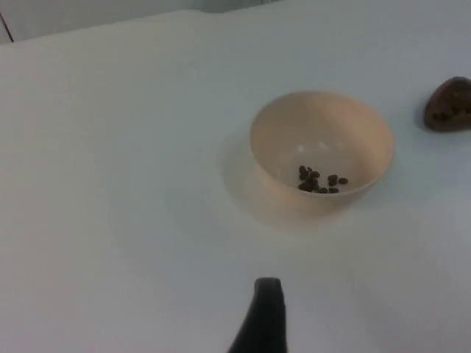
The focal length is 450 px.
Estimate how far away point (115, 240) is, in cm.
45.7
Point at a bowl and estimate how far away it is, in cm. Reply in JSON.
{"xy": [326, 132], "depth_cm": 52.1}
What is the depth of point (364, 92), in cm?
59.8
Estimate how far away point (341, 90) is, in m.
0.600
